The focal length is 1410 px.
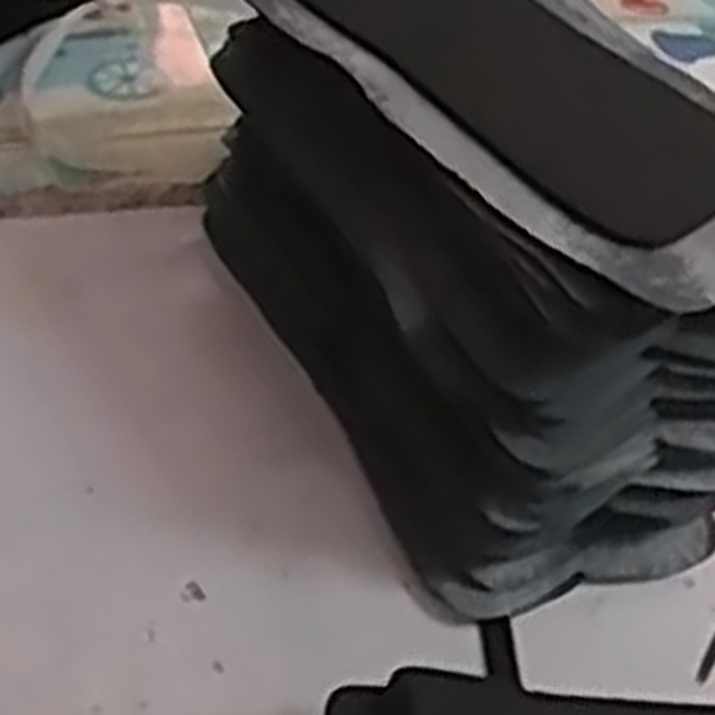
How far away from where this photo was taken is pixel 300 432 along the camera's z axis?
0.503m

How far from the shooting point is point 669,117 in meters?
0.560

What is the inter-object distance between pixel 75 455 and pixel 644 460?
0.189m

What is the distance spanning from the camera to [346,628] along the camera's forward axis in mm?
438

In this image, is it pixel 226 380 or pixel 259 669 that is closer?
pixel 259 669

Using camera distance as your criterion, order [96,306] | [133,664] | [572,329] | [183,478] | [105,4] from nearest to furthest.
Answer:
1. [572,329]
2. [133,664]
3. [183,478]
4. [96,306]
5. [105,4]

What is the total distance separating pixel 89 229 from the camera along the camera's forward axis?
0.575 meters

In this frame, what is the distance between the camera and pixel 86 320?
537 mm

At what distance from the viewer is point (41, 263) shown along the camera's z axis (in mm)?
555

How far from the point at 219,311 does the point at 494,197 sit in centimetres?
19.2

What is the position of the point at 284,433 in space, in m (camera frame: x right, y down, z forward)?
(-0.026, 0.027, 0.502)

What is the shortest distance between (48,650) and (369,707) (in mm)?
104

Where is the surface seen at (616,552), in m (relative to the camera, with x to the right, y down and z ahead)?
(0.082, 0.061, 0.461)

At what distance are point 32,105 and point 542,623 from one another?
0.335 m

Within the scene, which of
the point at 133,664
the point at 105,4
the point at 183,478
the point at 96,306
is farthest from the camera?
the point at 105,4

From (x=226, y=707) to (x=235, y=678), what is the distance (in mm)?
10

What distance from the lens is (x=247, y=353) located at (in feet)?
1.740

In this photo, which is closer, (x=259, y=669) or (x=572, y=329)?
(x=572, y=329)

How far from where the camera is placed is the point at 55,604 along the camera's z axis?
43.2cm

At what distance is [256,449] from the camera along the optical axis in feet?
1.623

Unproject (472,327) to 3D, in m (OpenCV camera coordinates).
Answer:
(0.031, -0.008, 0.385)

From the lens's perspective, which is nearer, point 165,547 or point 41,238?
point 165,547

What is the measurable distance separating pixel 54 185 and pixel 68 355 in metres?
0.103
